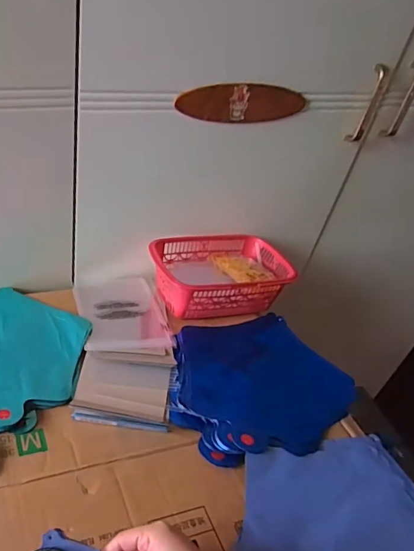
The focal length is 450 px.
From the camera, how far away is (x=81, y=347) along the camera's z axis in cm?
60.7

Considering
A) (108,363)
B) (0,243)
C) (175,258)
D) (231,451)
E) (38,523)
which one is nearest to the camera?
(38,523)

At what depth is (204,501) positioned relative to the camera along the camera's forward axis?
0.472 meters

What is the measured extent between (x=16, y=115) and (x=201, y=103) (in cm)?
25.9

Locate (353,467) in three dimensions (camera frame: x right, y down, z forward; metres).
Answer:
(0.170, 0.233, 0.559)

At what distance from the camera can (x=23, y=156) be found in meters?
0.666

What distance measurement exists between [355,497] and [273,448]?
0.101 metres

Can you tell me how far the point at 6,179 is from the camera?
26.22 inches

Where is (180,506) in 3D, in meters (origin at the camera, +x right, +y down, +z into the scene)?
(-0.028, 0.248, 0.459)

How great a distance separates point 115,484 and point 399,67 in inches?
28.28

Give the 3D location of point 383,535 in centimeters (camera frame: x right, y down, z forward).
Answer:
(18.4, 27.9, 49.5)

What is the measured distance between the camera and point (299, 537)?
1.544 feet

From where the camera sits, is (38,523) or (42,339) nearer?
(38,523)

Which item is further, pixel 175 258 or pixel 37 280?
pixel 175 258

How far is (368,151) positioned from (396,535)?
65.3 centimetres

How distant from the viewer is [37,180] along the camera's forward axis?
68.5cm

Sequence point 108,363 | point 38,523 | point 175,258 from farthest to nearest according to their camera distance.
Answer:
point 175,258 > point 108,363 > point 38,523

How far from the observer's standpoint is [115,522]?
16.71 inches

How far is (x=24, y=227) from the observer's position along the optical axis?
2.282 ft

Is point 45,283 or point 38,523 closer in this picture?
point 38,523

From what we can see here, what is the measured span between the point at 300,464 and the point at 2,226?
543 millimetres

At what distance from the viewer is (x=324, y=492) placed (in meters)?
0.521

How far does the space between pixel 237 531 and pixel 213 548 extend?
0.033 metres
